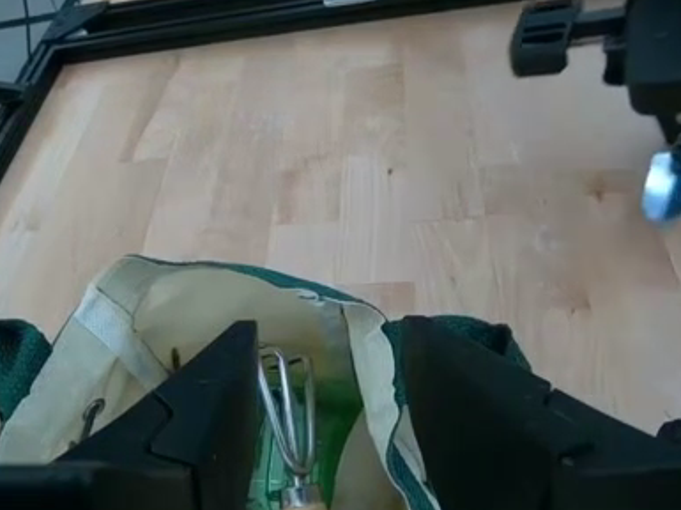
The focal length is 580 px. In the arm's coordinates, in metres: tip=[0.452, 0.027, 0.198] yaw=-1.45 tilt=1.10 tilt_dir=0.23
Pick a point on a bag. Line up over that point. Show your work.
Bag: pixel (158, 305)
Going straight down, the gripper lands: below the picture
Error right in the picture ≈ -0.073 m
Error up in the picture ≈ 0.072 m
Picture right, in the arm's axes = (cos(yaw), sin(yaw)) = (cos(-1.45), sin(-1.45)) = (0.121, -0.993)
Picture up, in the arm's axes = (-sin(yaw), cos(yaw)) = (0.993, 0.121)
Move = error right × picture right + error up × picture up = -0.073 × (0.121, -0.993) + 0.072 × (0.993, 0.121) = (0.063, 0.081) m
Goal = tip + move = (0.452, 0.027) + (0.063, 0.081) = (0.515, 0.108) m
Length of the move = √(0.063² + 0.081²) = 0.103 m
Lined up before moving (within 0.02 m)? 0.103 ≥ 0.02, so no
